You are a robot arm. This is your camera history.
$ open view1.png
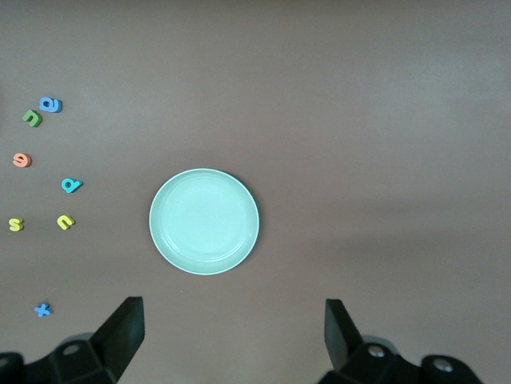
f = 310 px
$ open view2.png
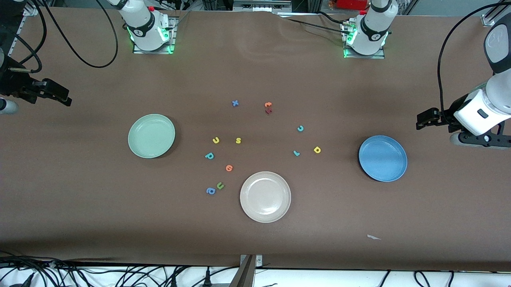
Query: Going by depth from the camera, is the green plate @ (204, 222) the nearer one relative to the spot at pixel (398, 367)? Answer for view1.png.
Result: no
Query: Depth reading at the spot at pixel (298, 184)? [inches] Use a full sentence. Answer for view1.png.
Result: The z-distance from the camera to the spot at pixel (298, 184) is 23 in.
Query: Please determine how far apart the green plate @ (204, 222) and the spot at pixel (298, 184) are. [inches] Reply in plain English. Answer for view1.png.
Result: Straight-line distance, the green plate @ (204, 222) to the spot at pixel (298, 184): 7 in.
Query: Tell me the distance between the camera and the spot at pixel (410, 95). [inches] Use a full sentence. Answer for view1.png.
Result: Looking through the camera, the spot at pixel (410, 95) is about 22 in away.
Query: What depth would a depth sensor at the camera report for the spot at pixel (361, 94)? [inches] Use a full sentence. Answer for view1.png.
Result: The spot at pixel (361, 94) has a depth from the camera of 22 in.
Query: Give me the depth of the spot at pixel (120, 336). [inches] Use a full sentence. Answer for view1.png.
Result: The range from the camera to the spot at pixel (120, 336) is 5 in.
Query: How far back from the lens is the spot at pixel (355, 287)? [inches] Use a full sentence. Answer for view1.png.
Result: Along the camera's viewing axis, the spot at pixel (355, 287) is 24 in out.
